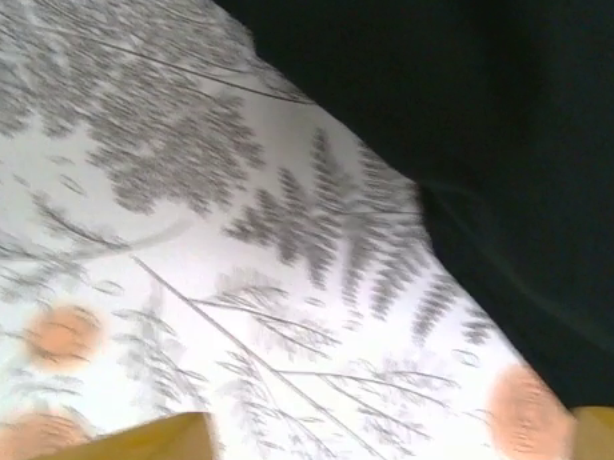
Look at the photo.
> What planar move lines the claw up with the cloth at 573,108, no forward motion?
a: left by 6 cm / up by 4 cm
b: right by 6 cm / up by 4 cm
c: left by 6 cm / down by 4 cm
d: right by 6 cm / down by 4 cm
b
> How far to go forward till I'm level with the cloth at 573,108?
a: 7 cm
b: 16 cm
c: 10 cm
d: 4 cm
c
